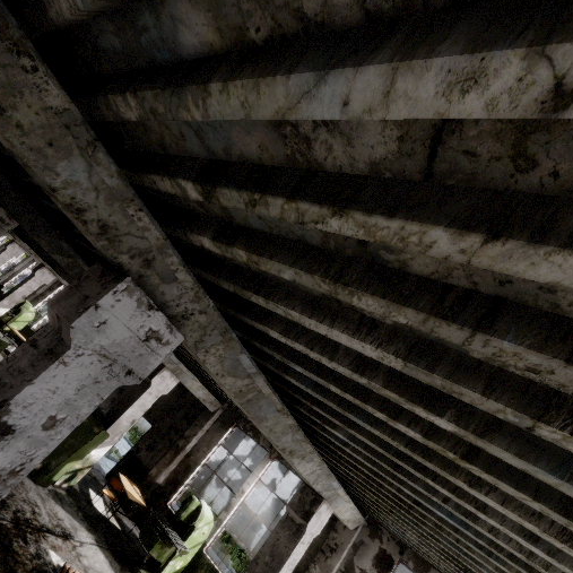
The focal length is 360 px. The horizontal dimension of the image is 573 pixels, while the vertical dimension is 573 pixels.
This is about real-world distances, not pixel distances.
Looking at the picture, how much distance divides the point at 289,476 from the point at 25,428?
67.0ft

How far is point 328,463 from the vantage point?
7.38m

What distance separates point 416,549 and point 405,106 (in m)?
9.84

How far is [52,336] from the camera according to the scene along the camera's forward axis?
2.80 m

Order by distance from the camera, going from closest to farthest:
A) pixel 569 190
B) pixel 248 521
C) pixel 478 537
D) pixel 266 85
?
pixel 569 190 → pixel 266 85 → pixel 478 537 → pixel 248 521

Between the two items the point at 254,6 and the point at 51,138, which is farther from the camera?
the point at 51,138

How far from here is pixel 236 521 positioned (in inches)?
767

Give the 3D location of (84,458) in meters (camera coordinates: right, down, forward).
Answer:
(-5.39, 4.60, 9.50)

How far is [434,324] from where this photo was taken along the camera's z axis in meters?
1.68

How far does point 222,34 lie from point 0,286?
28886mm

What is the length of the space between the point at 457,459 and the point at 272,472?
20.6 m

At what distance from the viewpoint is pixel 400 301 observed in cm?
175

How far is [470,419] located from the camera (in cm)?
222

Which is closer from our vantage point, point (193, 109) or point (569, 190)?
point (569, 190)

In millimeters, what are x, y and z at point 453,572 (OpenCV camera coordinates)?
(3243, 5547, 6710)

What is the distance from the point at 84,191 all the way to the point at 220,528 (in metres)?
10.9

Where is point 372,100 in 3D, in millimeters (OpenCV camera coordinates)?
(259, -558, 1113)

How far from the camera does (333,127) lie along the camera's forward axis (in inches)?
58.8

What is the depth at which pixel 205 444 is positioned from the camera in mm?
12179

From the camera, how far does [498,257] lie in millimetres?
1194

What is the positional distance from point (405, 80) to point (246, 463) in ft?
77.8

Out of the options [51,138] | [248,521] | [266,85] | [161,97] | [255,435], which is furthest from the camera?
[248,521]
